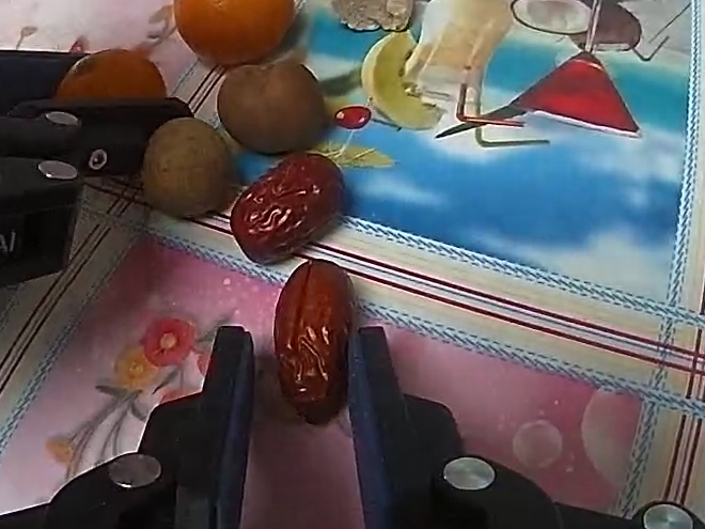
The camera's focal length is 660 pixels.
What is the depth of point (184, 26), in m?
0.186
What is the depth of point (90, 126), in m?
0.144
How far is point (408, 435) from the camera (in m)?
0.086
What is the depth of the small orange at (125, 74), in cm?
18.4
